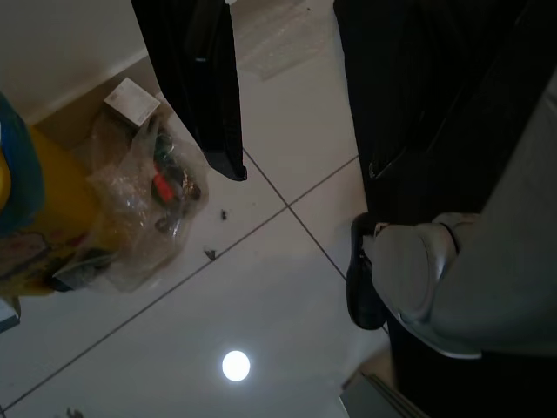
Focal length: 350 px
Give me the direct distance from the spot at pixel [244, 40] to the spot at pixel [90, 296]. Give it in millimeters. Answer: about 516 millimeters
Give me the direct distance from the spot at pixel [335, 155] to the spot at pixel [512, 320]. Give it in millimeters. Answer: about 526 millimeters
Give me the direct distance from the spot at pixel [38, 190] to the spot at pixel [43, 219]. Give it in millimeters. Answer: about 41 millimeters
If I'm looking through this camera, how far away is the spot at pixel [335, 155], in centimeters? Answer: about 62.6 centimeters
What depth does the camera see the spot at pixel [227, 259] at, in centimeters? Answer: about 57.1 centimeters
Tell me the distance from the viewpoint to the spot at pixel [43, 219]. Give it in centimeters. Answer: about 35.2 centimeters
